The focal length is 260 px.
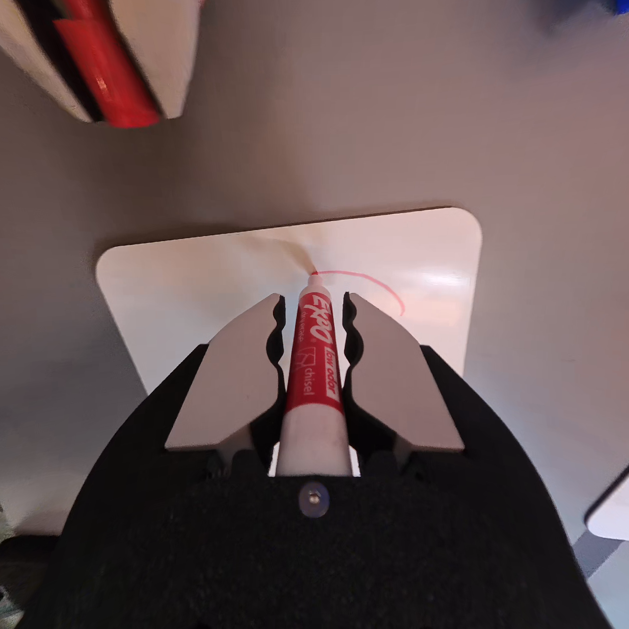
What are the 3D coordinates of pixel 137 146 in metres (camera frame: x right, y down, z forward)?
(-0.091, -0.086, 0.136)

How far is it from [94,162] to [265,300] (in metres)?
0.120

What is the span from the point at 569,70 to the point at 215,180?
0.586 ft

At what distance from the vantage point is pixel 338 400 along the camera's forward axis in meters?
0.075

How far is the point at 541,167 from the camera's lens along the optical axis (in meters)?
0.139

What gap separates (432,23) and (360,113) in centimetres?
4.4

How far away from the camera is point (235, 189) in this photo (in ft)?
0.472

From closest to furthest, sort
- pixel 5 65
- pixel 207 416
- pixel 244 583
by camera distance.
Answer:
pixel 244 583 → pixel 207 416 → pixel 5 65

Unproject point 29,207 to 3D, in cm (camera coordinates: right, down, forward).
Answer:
(-16.0, -6.0, 14.8)

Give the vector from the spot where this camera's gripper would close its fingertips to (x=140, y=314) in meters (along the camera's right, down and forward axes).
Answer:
(-0.113, 0.008, 0.027)

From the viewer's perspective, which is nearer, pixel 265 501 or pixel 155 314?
pixel 265 501

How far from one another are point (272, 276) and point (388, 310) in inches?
2.99

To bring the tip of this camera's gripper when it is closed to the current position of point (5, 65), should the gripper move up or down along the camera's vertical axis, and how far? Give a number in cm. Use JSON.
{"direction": "up", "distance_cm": 10.8}

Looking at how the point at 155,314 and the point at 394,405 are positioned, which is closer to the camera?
the point at 394,405

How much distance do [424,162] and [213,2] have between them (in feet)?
0.389

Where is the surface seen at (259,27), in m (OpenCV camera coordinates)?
(-0.025, -0.129, 0.118)

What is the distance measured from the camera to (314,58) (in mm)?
122

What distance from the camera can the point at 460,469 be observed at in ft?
0.190

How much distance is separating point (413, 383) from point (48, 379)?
253 mm

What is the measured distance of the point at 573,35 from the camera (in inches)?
4.67

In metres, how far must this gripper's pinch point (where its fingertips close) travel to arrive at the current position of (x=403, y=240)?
0.063

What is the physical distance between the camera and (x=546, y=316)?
17.2 centimetres

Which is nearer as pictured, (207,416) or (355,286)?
(207,416)

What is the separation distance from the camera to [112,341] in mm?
181

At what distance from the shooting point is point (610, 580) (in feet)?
0.969

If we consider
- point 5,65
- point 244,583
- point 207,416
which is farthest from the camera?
point 5,65

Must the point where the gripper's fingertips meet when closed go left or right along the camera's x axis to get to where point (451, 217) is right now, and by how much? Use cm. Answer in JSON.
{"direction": "right", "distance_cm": 7.7}
